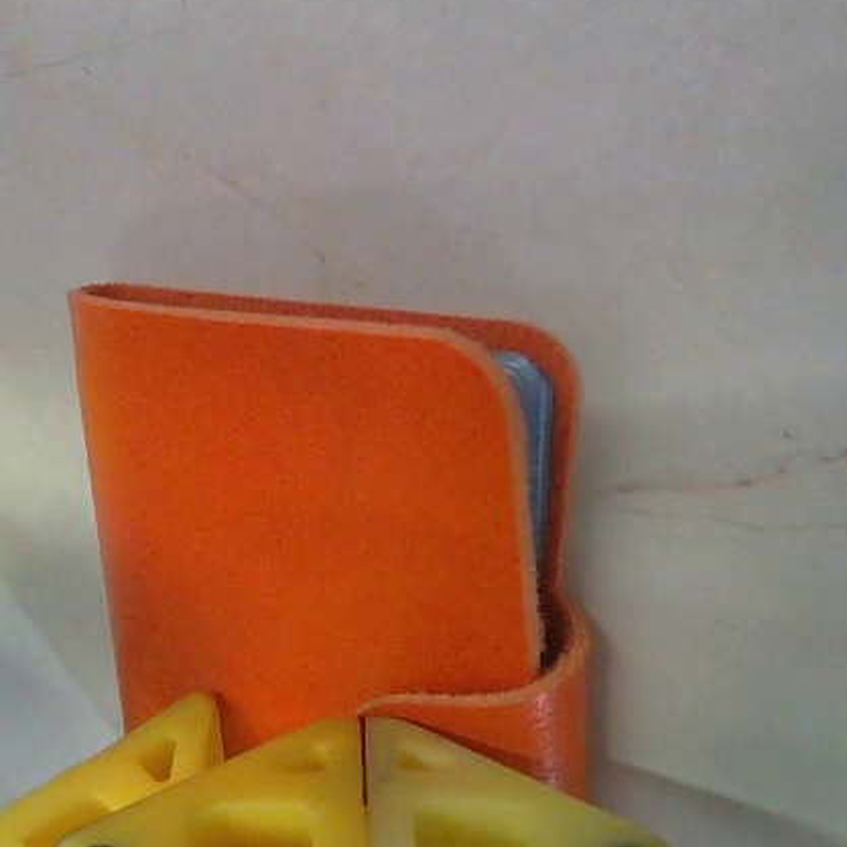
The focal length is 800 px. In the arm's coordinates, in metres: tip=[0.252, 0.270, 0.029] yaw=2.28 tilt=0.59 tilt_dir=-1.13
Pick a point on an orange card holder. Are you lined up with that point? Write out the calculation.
Orange card holder: at (309, 484)
Going straight down, the gripper lands at: (435, 687)
Error right in the picture: about -0.011 m
Error up in the picture: about 0.030 m
Picture right, in the arm's axes = (cos(yaw), sin(yaw)) = (cos(2.28), sin(2.28)) = (-0.651, 0.759)
Picture up, in the arm's axes = (-sin(yaw), cos(yaw)) = (-0.759, -0.651)
Move = error right * picture right + error up * picture up = -0.011 * (-0.651, 0.759) + 0.030 * (-0.759, -0.651) = (-0.016, -0.028) m
Target = tip + move = (0.252, 0.270) + (-0.016, -0.028) = (0.236, 0.242) m
Length of the move = sqrt((-0.016)^2 + (-0.028)^2) = 0.032 m
Lined up (within 0.02 m)? 0.032 >= 0.02, so no
